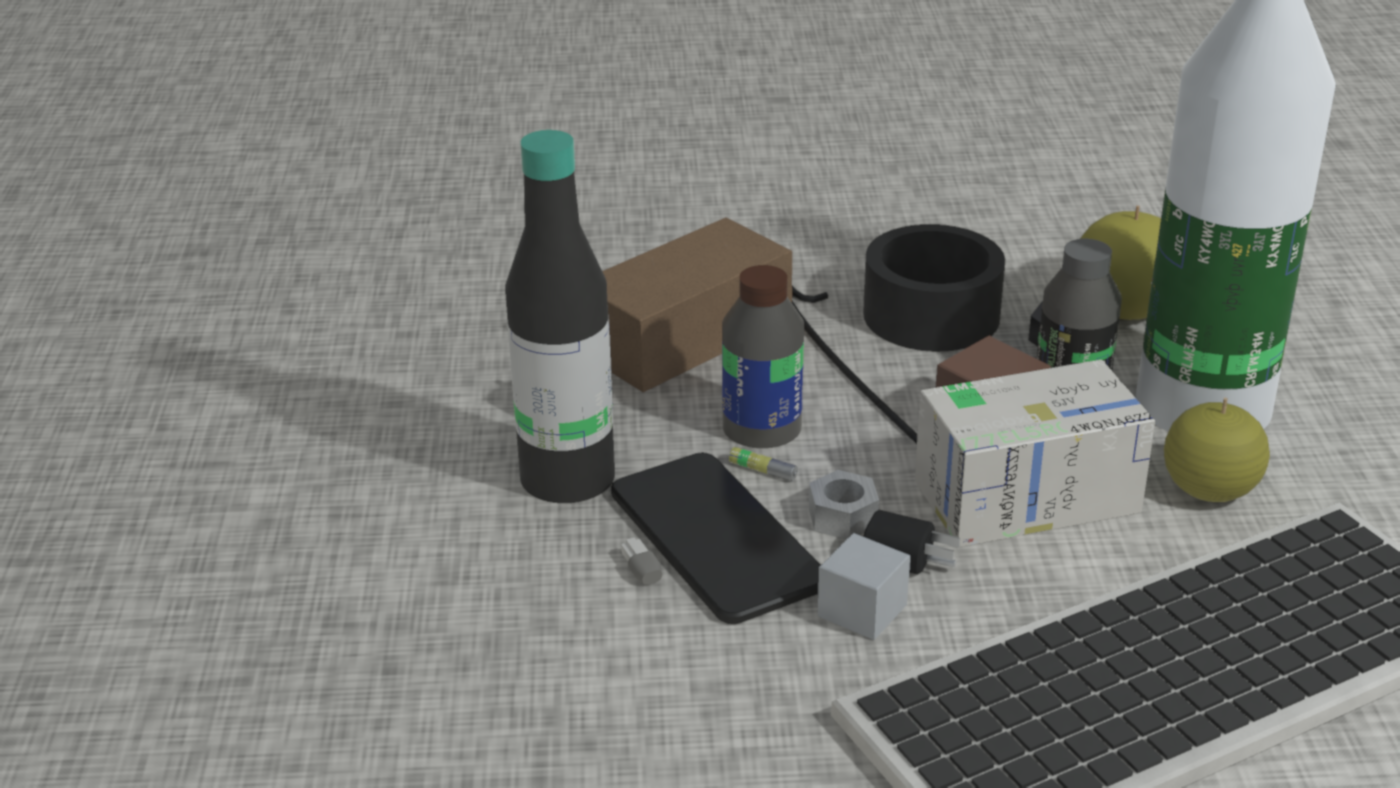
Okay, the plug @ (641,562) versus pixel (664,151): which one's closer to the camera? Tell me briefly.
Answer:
It looks like the plug @ (641,562) is nearer.
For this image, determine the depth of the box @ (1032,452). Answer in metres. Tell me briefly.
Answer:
Estimated at 1.077 m.
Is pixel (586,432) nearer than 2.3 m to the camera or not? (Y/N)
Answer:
Y
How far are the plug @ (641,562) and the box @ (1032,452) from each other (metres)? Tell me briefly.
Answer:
0.236 m
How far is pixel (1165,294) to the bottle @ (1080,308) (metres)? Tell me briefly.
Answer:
Looks like 0.053 m.
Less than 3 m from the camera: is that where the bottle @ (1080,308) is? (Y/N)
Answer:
Y
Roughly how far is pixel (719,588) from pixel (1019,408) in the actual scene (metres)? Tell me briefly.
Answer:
Looks like 0.210 m.
